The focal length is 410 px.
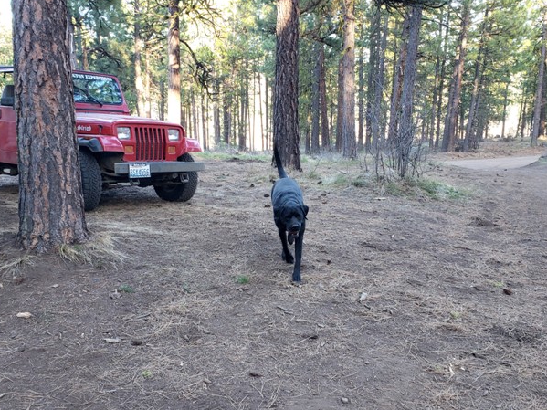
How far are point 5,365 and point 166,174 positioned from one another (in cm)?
417

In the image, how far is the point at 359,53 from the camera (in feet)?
112

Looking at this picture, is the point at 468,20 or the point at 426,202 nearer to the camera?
the point at 426,202

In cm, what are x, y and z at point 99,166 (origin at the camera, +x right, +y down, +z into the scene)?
(-244, -53, 572)

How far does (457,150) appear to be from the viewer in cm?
2909

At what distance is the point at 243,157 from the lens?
16.2 meters

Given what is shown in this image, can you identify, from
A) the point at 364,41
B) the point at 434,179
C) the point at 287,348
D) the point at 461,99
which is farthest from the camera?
the point at 461,99

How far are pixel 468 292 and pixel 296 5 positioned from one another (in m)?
9.11

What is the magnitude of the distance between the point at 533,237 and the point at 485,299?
9.03ft

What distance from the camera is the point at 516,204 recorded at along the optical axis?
320 inches

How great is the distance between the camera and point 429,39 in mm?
24741

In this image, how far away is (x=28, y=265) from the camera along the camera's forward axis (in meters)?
3.54

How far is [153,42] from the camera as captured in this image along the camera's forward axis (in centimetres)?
1766

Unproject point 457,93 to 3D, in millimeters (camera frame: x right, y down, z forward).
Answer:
(11041, -6619, 25334)

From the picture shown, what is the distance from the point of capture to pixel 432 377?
2426 mm

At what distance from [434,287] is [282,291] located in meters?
1.45

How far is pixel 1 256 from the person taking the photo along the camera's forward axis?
3649 millimetres

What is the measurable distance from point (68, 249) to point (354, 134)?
43.1ft

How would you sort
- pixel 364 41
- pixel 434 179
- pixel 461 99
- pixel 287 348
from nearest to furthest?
pixel 287 348 → pixel 434 179 → pixel 364 41 → pixel 461 99

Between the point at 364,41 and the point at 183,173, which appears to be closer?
the point at 183,173

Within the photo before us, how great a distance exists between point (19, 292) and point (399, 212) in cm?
559

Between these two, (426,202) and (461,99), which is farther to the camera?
(461,99)

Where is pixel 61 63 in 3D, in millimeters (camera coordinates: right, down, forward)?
(-1961, -1301, 3834)
